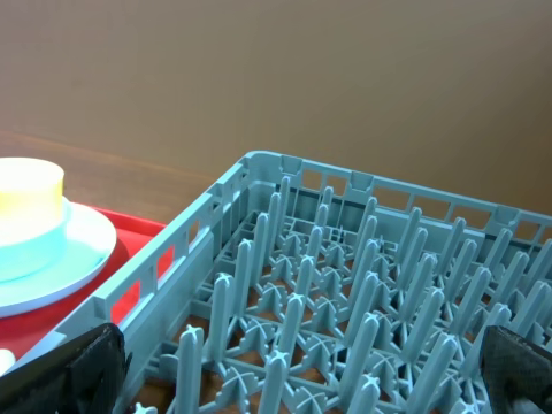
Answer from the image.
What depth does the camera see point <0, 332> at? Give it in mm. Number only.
305
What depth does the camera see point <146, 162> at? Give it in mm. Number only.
664
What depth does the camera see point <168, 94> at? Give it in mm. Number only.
616
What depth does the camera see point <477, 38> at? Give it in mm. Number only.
485
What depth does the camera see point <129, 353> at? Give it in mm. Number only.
248
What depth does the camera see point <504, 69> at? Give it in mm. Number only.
492
